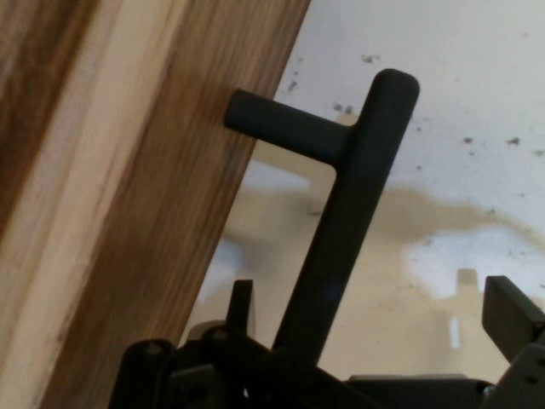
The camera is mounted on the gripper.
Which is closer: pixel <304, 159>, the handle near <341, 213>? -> The handle near <341, 213>.
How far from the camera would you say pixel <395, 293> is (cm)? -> 22.1 centimeters.
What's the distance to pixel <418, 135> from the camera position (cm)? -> 22.5 centimeters.
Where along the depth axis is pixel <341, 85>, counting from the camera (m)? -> 0.233 meters.
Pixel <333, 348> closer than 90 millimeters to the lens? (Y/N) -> N.
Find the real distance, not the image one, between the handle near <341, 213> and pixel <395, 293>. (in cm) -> 7.8 centimeters.
